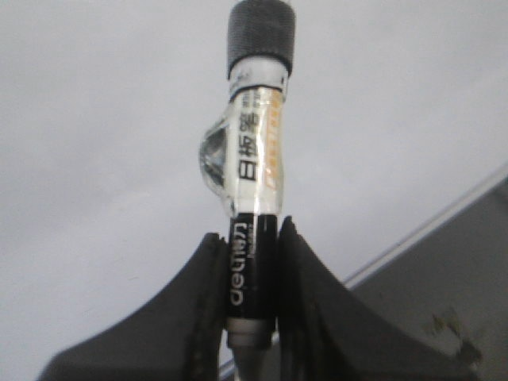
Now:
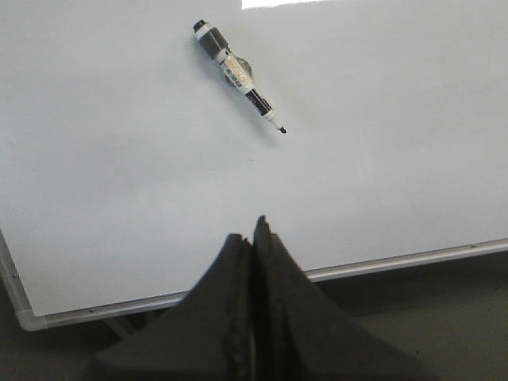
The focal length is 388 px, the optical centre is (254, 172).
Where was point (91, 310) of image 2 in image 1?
out of view
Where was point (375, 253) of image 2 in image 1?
hidden
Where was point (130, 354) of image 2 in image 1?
on the gripper
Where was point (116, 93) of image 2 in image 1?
out of view
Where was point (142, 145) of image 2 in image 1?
out of view
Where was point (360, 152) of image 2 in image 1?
hidden
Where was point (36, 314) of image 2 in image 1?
out of view
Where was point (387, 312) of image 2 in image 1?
hidden
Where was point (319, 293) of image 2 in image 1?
on the gripper
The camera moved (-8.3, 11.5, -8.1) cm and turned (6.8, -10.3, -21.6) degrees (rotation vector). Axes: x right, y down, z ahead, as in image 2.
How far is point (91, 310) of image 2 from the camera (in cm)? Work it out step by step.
Match in image 1: out of view, so can't triangulate
Depth by eye ≈ 48.8 cm
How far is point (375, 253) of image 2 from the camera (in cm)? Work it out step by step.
Match in image 1: hidden, so can't triangulate
Depth by eye ≈ 49.4 cm
